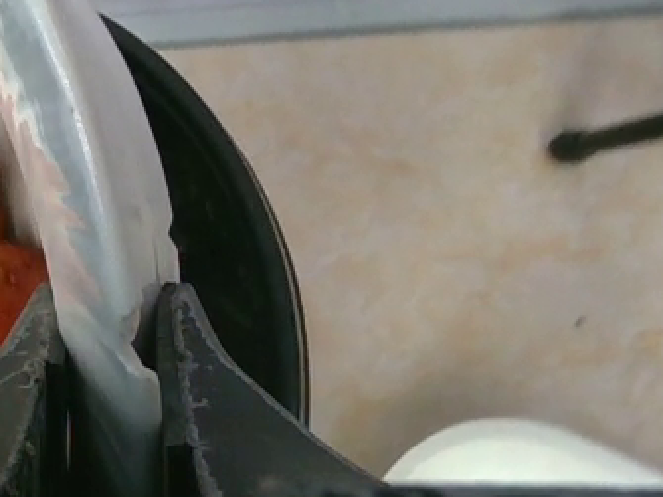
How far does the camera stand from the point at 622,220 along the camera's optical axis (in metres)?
0.481

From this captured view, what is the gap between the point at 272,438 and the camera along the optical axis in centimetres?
8.5

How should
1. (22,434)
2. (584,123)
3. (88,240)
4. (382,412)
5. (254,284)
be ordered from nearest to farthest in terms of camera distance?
(22,434) < (88,240) < (254,284) < (382,412) < (584,123)

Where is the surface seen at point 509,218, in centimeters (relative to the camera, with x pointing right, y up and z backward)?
(9.1, 1.7, -48.4)

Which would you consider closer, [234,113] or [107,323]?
[107,323]

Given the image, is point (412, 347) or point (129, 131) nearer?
point (129, 131)

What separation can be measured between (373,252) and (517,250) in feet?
0.241

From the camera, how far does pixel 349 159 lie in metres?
0.496

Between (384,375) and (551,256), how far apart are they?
10.6 centimetres

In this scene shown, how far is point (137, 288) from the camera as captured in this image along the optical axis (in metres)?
0.116

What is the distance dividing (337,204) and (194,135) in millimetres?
281

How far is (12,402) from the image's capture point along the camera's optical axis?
0.087m

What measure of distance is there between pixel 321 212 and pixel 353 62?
0.095 metres

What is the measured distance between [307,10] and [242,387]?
453mm

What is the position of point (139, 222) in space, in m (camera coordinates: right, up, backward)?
(-0.027, 0.004, -0.120)

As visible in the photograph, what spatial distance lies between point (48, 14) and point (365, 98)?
410 millimetres

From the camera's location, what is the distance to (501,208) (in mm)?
485

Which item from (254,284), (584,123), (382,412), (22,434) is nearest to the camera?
(22,434)

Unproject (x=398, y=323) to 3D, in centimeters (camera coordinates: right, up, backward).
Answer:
(3.3, -3.9, -47.1)

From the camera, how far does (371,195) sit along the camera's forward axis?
1.606ft

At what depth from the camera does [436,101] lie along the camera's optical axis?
0.504 meters

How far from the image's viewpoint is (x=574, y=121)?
497 mm
